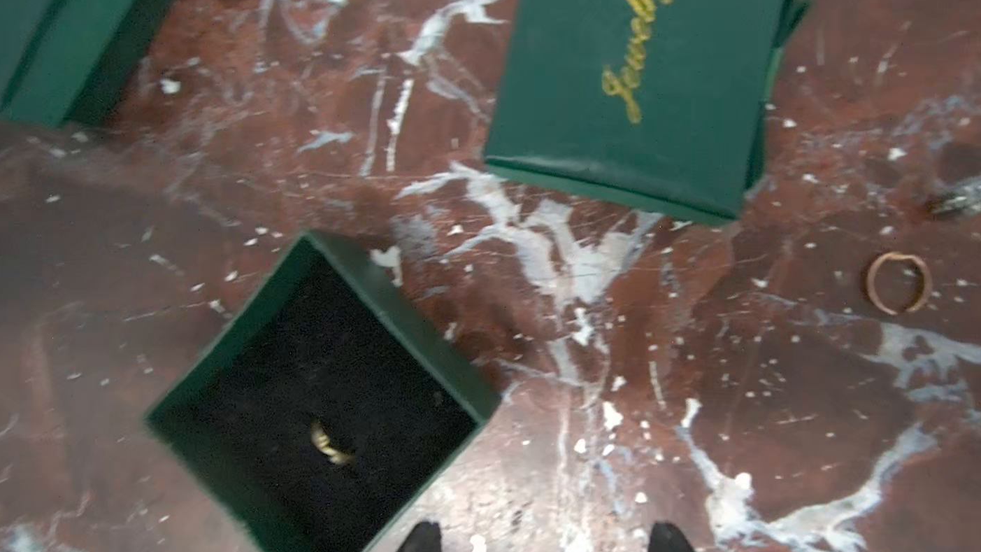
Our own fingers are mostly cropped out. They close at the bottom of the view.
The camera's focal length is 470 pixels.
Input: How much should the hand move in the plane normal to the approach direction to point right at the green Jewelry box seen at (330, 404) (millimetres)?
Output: Left 75 mm and down 25 mm
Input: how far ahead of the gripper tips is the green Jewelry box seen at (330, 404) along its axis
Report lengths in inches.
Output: Around 2.6 in
